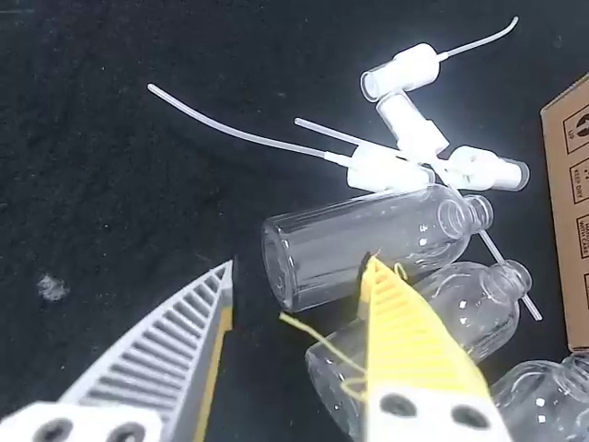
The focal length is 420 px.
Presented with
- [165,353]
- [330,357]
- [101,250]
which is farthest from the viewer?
[101,250]

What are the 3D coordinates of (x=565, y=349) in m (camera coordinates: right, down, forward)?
(0.149, 0.071, 0.222)

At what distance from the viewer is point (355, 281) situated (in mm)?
179

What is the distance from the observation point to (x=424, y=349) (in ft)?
0.322

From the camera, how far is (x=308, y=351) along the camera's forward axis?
7.00 inches

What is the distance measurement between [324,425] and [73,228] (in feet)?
0.469

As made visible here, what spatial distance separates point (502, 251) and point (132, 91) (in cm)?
21.9

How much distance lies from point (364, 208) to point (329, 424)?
0.097 meters

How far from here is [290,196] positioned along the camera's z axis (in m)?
0.218

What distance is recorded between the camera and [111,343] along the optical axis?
17.9 cm

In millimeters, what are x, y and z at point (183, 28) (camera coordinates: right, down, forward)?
(-58, -108, 242)

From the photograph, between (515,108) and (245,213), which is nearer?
(245,213)

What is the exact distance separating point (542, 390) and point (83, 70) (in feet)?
0.897

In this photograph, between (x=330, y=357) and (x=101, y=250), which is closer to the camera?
(x=330, y=357)

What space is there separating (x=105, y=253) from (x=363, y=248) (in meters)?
0.116

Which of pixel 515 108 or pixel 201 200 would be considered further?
pixel 515 108

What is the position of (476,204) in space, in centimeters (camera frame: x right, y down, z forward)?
(9.5, -0.5, 20.8)

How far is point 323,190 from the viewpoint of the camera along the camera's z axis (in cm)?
22.3

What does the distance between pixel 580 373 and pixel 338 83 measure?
194 millimetres

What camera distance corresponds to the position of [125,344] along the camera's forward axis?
0.098 m

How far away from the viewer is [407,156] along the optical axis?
0.227 metres

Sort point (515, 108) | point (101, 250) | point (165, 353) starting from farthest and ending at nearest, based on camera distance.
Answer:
1. point (515, 108)
2. point (101, 250)
3. point (165, 353)

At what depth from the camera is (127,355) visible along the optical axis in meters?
0.095
